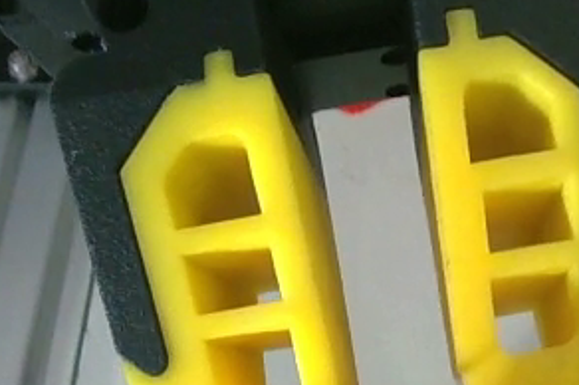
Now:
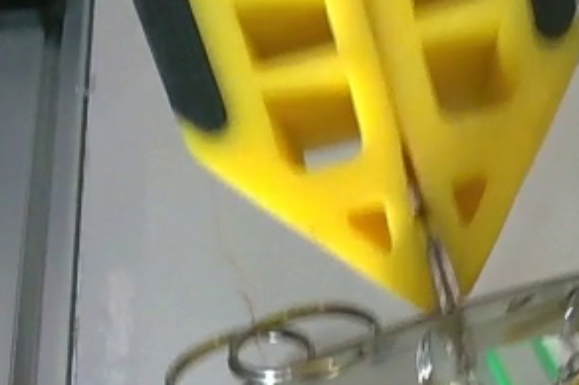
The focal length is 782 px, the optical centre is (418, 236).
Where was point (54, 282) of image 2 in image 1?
[59, 355]
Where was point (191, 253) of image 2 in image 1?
hidden
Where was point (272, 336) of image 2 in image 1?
out of view
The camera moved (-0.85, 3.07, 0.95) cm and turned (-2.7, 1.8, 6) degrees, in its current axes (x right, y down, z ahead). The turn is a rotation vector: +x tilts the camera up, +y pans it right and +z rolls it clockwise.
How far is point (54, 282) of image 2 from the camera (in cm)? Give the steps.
Match in image 1: (59, 355)
Lens distortion: small
With the camera's turn undone = (59, 355) rotated by (2.7, -1.8, -6) degrees = (44, 357)
Parallax in y = 357 - 282 = 75 px
Pixels from centre = 357 - 236 = 121 px
Depth = (focal length * move down - pixels from centre * move ahead) / parallax = (782 * 3.07 - 121 * 0.95) / 75 = (2400.74 - 114.95) / 75 = 2285.79 / 75 = 30.5 cm
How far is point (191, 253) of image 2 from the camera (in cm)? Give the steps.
Match in image 1: hidden, so can't triangulate
Depth by eye: about 30.6 cm
